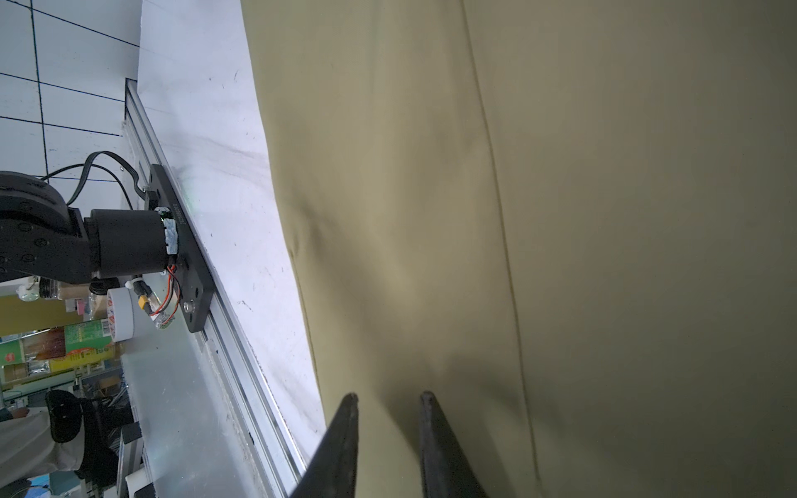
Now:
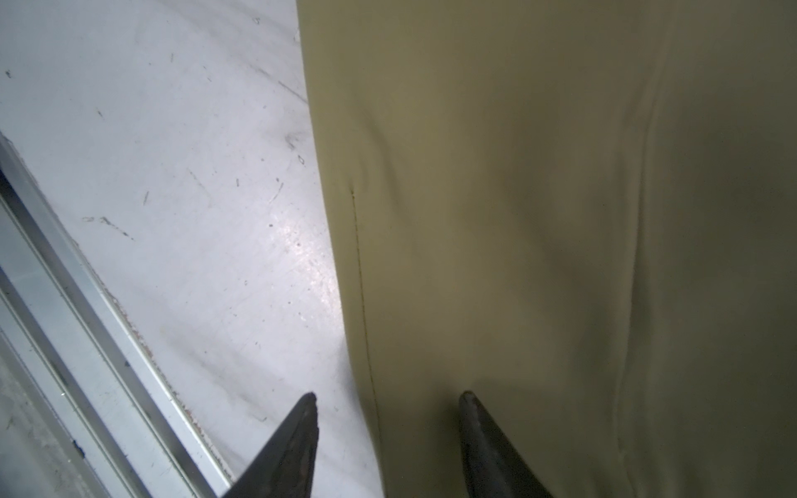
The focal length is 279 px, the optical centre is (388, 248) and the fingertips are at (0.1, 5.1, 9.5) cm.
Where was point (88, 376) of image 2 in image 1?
[249, 393]
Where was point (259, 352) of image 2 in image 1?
[306, 381]
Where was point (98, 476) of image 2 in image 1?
[259, 456]
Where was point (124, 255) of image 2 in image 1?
[251, 320]
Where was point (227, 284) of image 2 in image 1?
[287, 335]
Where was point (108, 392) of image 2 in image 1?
[256, 404]
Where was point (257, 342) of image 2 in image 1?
[305, 374]
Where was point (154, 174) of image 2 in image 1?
[254, 272]
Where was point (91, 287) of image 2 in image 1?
[244, 341]
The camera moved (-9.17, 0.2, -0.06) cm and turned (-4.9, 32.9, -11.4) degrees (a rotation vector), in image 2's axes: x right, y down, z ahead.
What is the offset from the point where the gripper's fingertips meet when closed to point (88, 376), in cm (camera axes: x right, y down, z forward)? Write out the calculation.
In image 1: (249, 393)
Lens distortion: small
With the camera's turn undone = (249, 393) rotated by (4.9, -32.9, 11.4) degrees = (-119, 389)
Disparity in x = -119 − 88 = -207 px
Pixels from centre = -119 − 388 = -507 px
Depth = (focal length × move right − pixels from centre × move ahead) ÷ disparity = (279 × (-9.17) − (-507) × (-0.06)) ÷ (-207) = (-2558.43 − 30.42) ÷ (-207) = -2588.85 ÷ (-207) = 12.5 cm
Right of the camera ≈ -13.5 cm
Down from the camera ≈ 5.4 cm
Offset = (right, down, depth) − fingertips = (-13.5, 5.4, 12.5) − (0.1, 5.1, 9.5) = (-13.6, 0.3, 3.0) cm
Between the fingers? no
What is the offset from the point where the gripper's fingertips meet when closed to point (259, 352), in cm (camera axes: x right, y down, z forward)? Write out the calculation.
In image 1: (306, 381)
Lens distortion: small
With the camera's turn undone = (306, 381) rotated by (4.9, -32.9, 11.4) degrees = (34, 363)
Disparity in x = 34 − 259 = -225 px
Pixels from centre = 34 − 388 = -354 px
Depth = (focal length × move right − pixels from centre × move ahead) ÷ disparity = (279 × (-9.17) − (-354) × (-0.06)) ÷ (-225) = (-2558.43 − 21.24) ÷ (-225) = -2579.67 ÷ (-225) = 11.5 cm
Right of the camera ≈ -5.3 cm
Down from the camera ≈ 4.0 cm
Offset = (right, down, depth) − fingertips = (-5.3, 4.0, 11.5) − (0.1, 5.1, 9.5) = (-5.4, -1.1, 2.0) cm
Between the fingers? no
